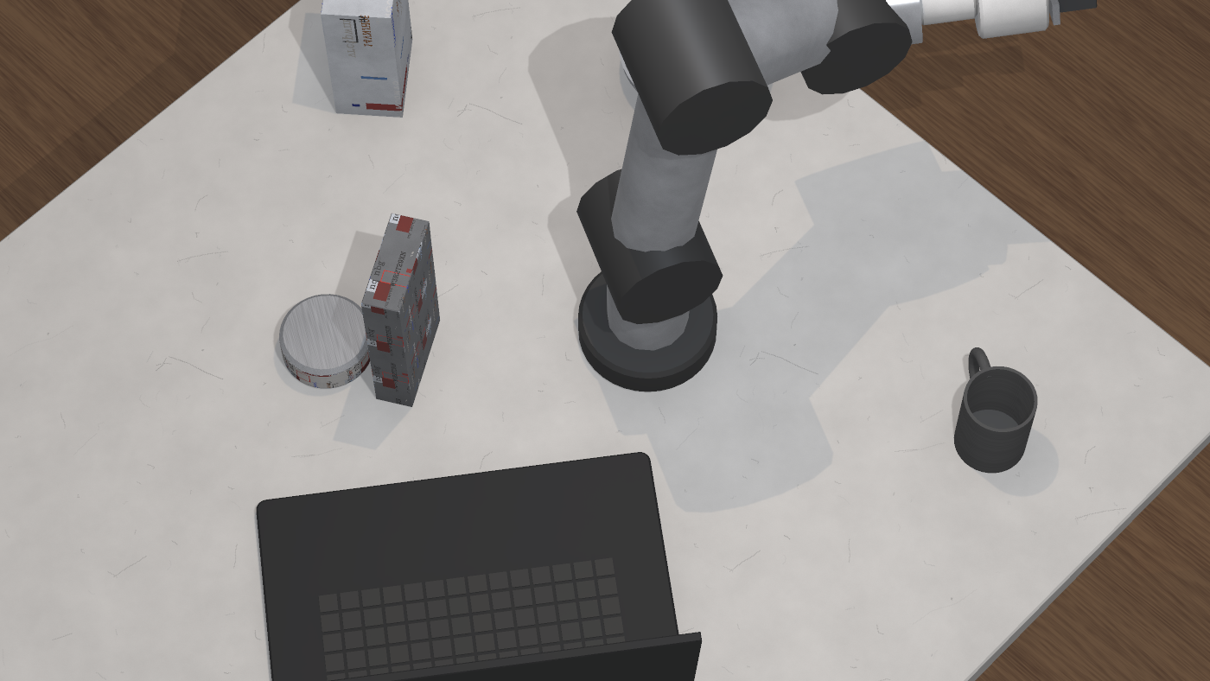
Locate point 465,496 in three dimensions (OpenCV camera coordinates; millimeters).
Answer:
(-126, 141, 2644)

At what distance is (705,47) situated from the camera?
7.577ft

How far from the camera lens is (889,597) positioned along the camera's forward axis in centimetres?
261.0

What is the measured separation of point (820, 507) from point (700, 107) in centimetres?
49.2

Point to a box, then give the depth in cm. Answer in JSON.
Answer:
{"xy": [401, 309], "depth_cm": 254.4}

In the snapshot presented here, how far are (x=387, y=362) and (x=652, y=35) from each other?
0.47m

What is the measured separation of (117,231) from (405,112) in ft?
0.99

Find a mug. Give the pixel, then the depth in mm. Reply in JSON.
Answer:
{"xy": [994, 416], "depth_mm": 2690}

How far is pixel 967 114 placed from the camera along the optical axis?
12.908 feet

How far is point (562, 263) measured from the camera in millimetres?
2771

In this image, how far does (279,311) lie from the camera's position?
274.8 cm

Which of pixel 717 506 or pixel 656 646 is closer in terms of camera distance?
pixel 656 646

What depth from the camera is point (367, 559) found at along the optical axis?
8.582 feet

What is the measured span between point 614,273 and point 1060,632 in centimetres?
124.3

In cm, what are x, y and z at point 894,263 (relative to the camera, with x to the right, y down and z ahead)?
(27.3, -7.3, 277.0)

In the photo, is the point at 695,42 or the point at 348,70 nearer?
the point at 695,42

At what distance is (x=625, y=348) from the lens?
2.69 meters

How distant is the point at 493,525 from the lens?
2631mm

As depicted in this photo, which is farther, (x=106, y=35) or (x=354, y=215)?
(x=106, y=35)
